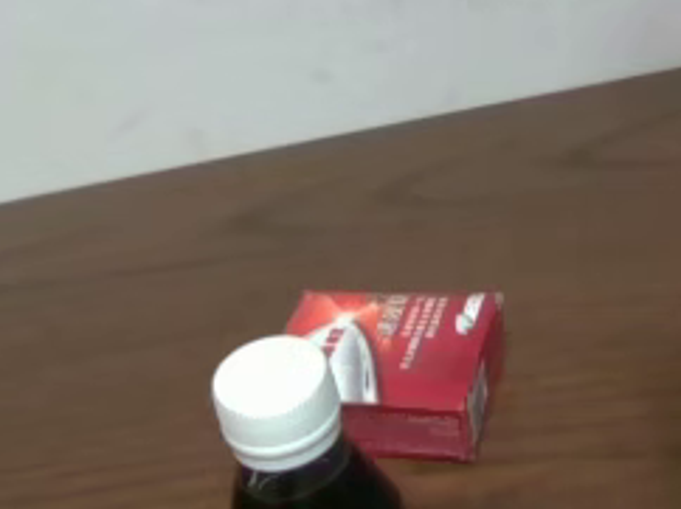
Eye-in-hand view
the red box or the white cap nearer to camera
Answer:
white cap
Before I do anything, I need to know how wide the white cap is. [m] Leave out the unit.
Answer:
0.029
